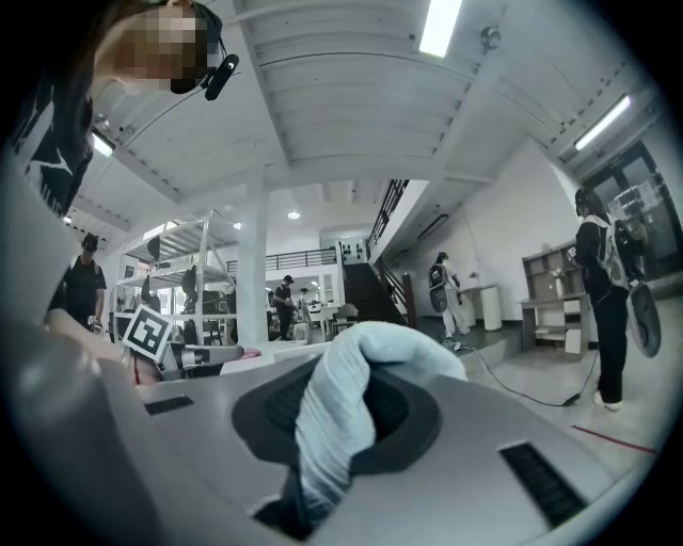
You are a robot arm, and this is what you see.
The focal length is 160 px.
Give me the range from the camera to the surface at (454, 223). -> 3.11 metres
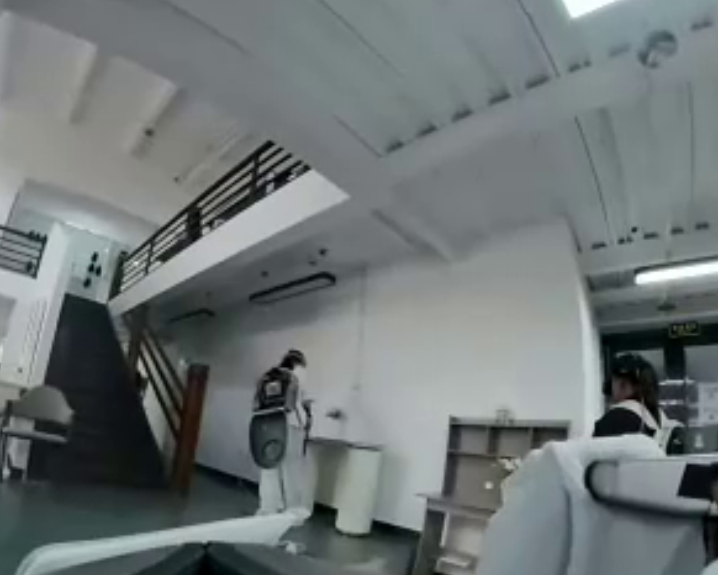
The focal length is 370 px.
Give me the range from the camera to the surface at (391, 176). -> 2.61 metres
